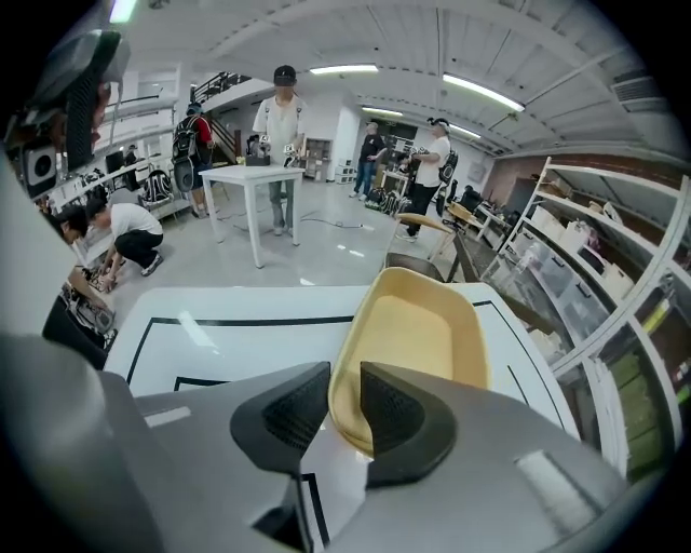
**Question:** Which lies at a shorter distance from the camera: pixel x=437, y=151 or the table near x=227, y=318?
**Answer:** table near x=227, y=318

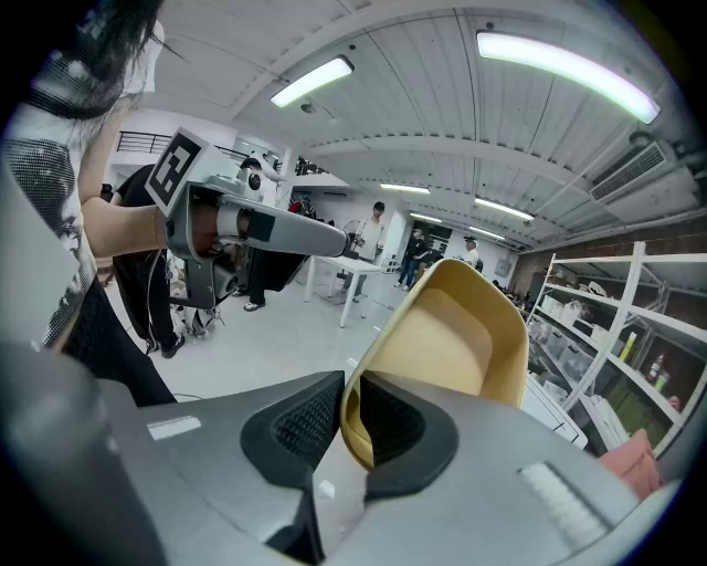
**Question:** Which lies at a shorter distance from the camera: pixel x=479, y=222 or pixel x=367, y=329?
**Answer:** pixel x=367, y=329

